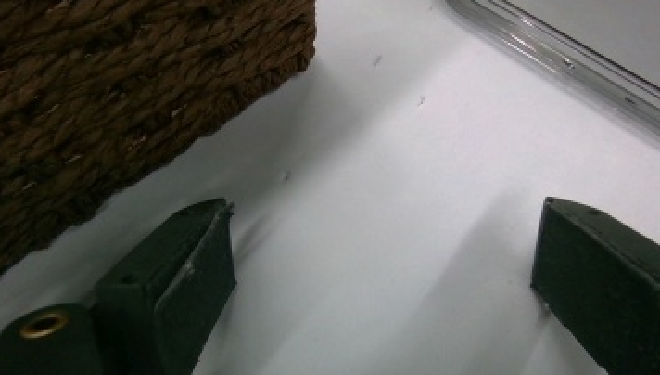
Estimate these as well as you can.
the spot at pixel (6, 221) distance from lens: 9 centimeters
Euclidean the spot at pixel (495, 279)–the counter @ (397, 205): 3 centimeters
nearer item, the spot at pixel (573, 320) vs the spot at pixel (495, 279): The spot at pixel (573, 320)
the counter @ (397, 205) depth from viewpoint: 11 centimeters
